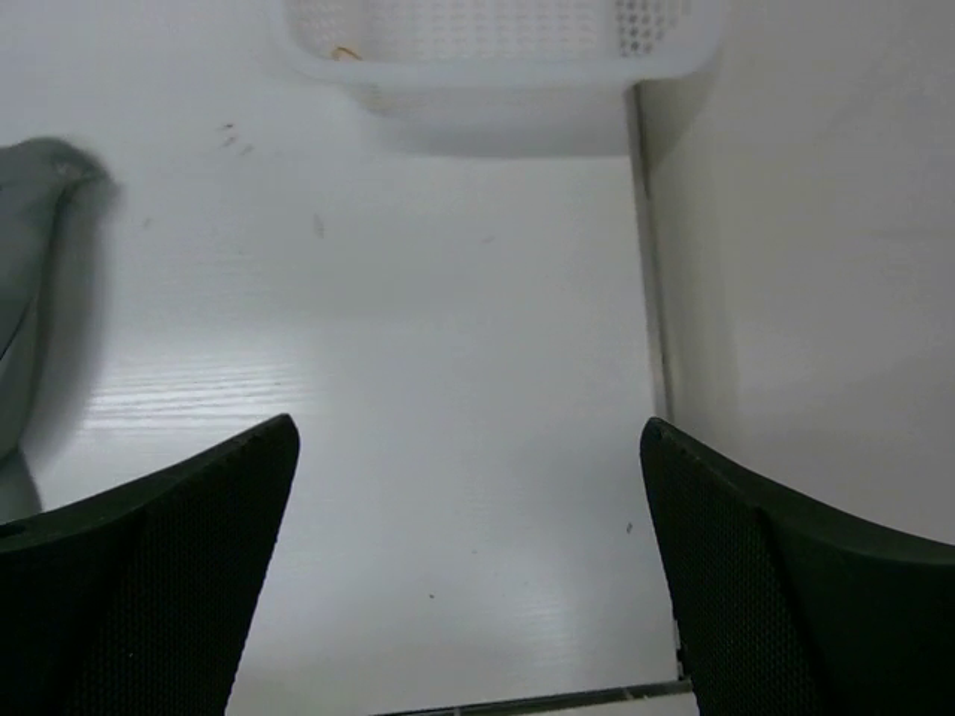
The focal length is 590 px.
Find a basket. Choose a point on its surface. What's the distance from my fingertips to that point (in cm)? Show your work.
Where the fingertips would meet: at (467, 429), depth ≈ 14.9 cm
Basket: at (608, 44), depth ≈ 43.5 cm
Ahead = object depth − fingertip depth = 43.5 − 14.9 = 28.6 cm
Right of the fingertips ≈ 9.4 cm
Down from the fingertips ≈ -25.1 cm
Distance = √(ahead² + right² + down²) = √(28.6² + 9.4² + (-25.1)²) = 39.2 cm
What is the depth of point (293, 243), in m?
0.412
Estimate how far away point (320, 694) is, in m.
0.382
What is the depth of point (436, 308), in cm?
41.6
